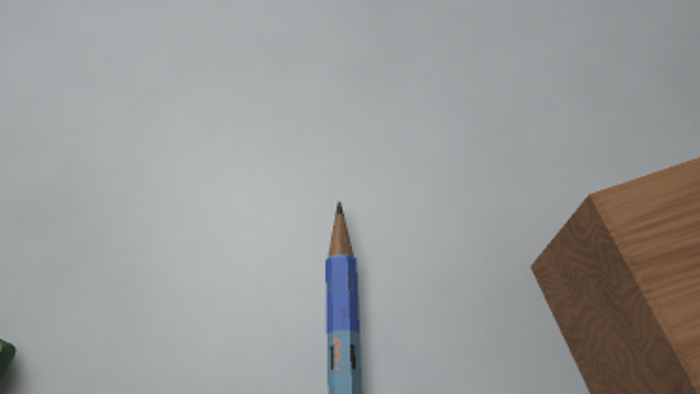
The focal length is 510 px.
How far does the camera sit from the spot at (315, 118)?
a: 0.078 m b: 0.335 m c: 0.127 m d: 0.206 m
d: 0.206 m

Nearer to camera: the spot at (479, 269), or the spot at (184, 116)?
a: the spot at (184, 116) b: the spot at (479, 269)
b: the spot at (479, 269)

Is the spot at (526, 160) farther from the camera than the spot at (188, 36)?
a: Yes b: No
b: No

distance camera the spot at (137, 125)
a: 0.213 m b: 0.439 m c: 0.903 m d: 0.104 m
a: 0.213 m

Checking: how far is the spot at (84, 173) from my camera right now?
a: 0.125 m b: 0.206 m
b: 0.206 m

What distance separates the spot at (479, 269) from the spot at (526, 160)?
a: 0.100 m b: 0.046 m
b: 0.046 m

